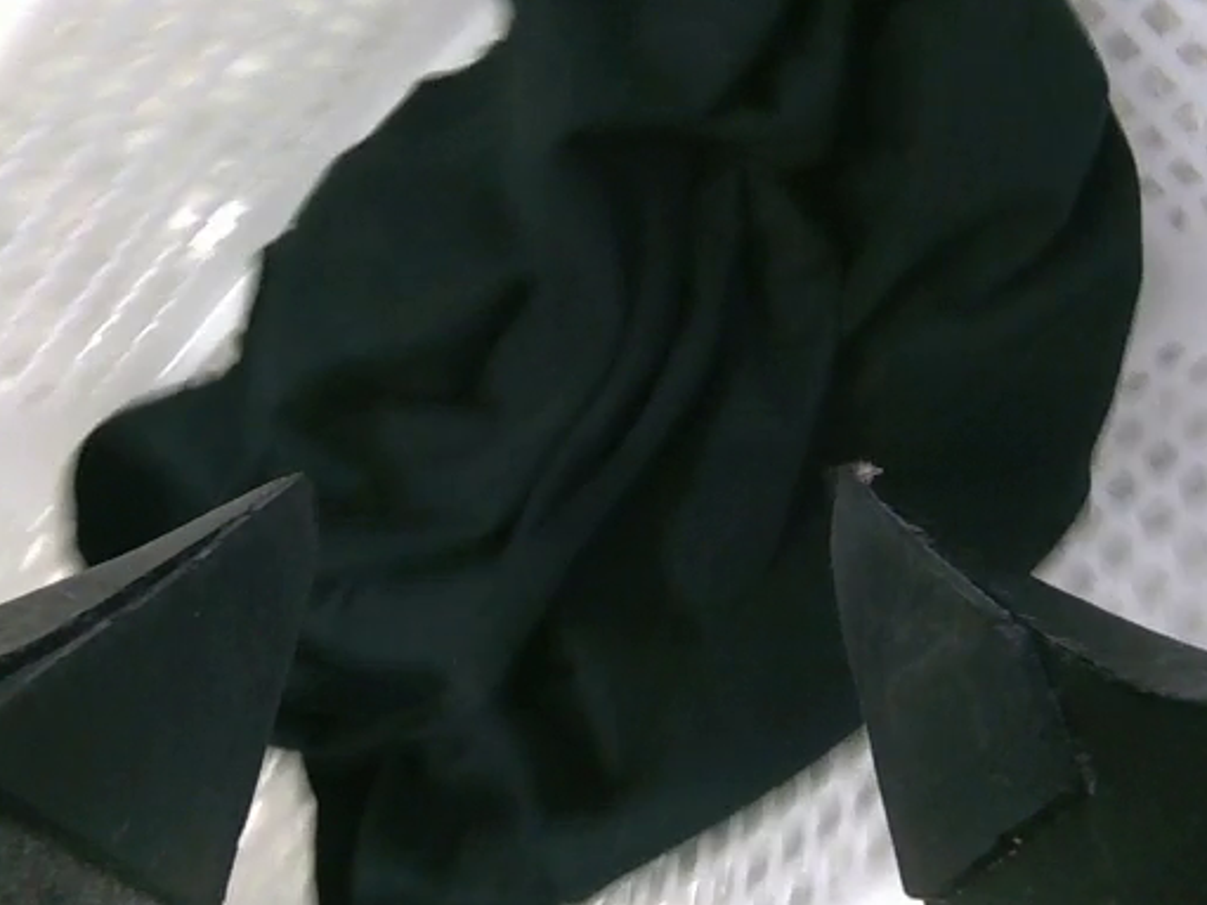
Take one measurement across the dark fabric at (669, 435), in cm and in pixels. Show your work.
Physical size ≈ 18.3 cm
Edge pixels: (438, 81), (856, 719)
Size in pixels = √((856 - 438)² + (719 - 81)²) = 763 px
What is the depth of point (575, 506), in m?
0.19
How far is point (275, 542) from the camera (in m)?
0.13
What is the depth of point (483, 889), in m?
0.22
